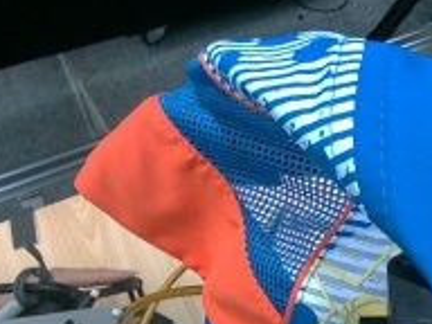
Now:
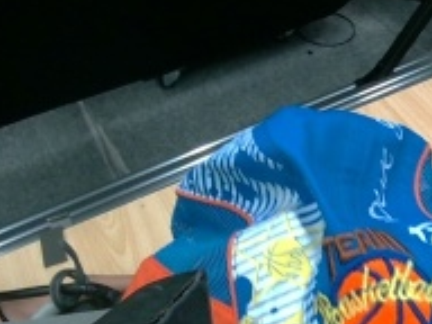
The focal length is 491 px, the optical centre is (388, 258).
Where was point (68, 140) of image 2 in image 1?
[46, 94]
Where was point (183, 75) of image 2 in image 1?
[168, 32]
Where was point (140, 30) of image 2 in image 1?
out of view
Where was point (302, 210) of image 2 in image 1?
hidden
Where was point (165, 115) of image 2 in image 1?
[148, 74]
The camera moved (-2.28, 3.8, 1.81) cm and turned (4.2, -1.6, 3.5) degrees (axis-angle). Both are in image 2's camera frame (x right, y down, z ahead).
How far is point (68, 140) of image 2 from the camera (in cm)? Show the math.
Same point in image 1: (46, 94)
Lens distortion: too large to triangulate
Depth ~ 137.5 cm
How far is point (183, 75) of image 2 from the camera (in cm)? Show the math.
Same point in image 1: (168, 32)
Lens distortion: small
Corrected for the turn = (168, 32) rotated by (-4.2, 1.6, -3.5) degrees = (179, 89)
Disparity in y = 89 - 75 = 14 px
Pixels from centre = 89 - 258 = -169 px
Depth = (focal length * move down - pixels from centre * move ahead) / disparity = (491 * 3.8 - (-169) * 1.81) / 14 = (1865.8 - (-305.89)) / 14 = 2171.69 / 14 = 155.1 cm
